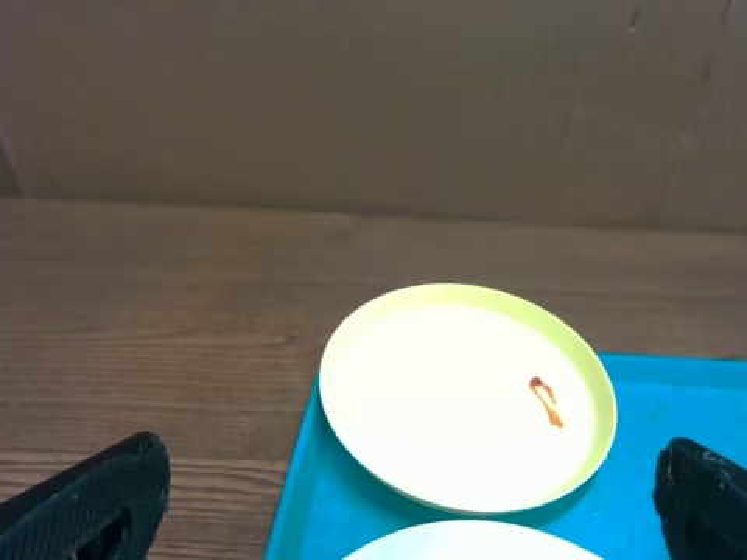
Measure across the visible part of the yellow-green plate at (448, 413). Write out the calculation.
True span ≈ 18.3 cm
Edges: (321, 398), (615, 398)
Apparent span = 615 - 321 = 294 px
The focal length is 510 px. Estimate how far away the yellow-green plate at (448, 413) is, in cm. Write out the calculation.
Distance from the camera = focal length · true span / apparent span = 510 · 18.3 / 294 = 31.7 cm
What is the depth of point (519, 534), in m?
0.237
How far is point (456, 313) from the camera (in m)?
0.380
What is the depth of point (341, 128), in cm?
55.7
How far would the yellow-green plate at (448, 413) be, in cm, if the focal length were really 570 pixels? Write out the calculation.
Distance from the camera = focal length · true span / apparent span = 570 · 18.3 / 294 = 35.5 cm
